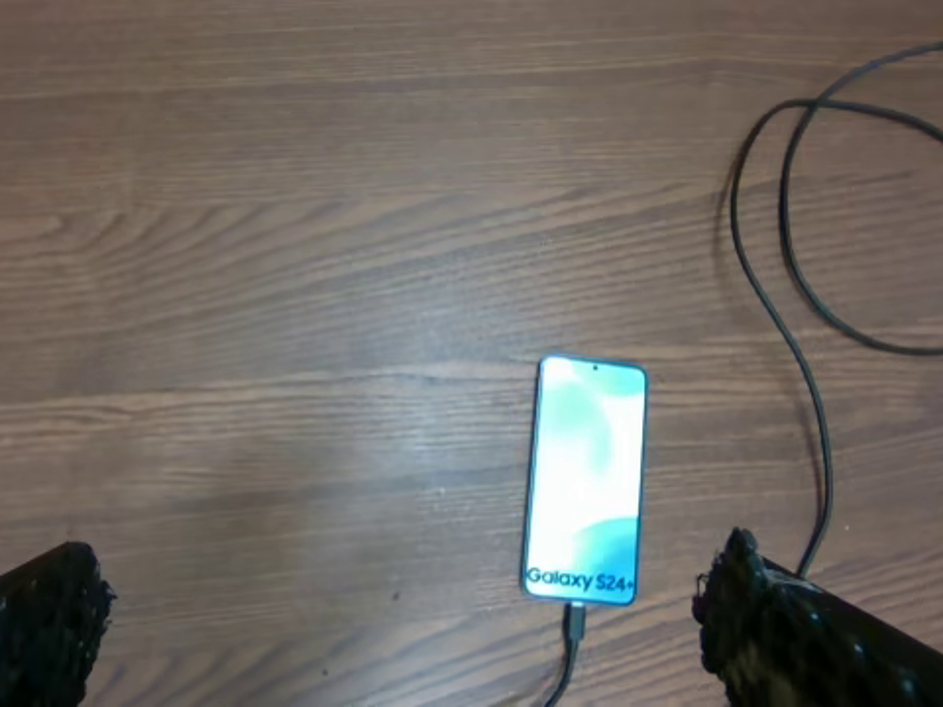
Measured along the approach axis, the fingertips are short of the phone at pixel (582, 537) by 25 cm.
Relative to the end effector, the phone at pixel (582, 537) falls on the right.
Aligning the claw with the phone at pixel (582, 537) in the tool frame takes 11 cm right and 22 cm down.
